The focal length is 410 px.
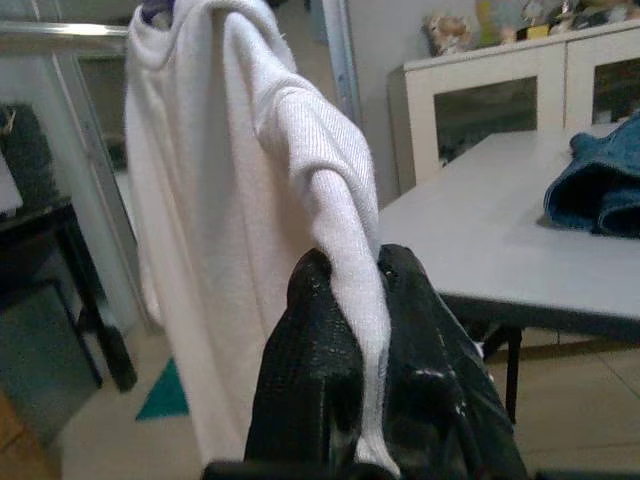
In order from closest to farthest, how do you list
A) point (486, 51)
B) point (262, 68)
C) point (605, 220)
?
point (262, 68)
point (605, 220)
point (486, 51)

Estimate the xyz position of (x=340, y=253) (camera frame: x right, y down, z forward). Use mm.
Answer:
(3, 2, 67)

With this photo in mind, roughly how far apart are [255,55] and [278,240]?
5.5 centimetres

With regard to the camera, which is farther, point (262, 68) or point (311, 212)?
point (262, 68)

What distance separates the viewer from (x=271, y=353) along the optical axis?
63mm

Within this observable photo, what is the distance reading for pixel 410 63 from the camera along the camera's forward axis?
3.086 feet

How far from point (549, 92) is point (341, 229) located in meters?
1.101

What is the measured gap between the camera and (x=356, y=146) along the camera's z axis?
0.272 feet

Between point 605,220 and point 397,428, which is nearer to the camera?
point 397,428

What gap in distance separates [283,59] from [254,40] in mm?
10

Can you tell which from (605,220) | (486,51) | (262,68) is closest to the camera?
(262,68)

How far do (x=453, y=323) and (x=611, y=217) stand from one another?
287 millimetres

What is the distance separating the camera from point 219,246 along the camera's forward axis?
161 mm

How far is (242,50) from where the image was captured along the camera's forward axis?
4.90 inches

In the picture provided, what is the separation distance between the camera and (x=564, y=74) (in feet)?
3.122

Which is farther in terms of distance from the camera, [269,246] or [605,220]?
[605,220]

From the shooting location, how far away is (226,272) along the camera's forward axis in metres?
0.162

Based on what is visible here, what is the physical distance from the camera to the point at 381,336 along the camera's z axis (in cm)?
6.2

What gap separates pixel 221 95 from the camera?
5.43 inches

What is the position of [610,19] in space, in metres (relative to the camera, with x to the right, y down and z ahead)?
(0.677, -0.524, 0.961)

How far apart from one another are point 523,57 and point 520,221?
31.70 inches

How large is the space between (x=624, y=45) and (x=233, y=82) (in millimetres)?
1143

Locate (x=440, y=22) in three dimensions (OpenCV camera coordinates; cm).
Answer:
(34.3, -64.4, 119.3)
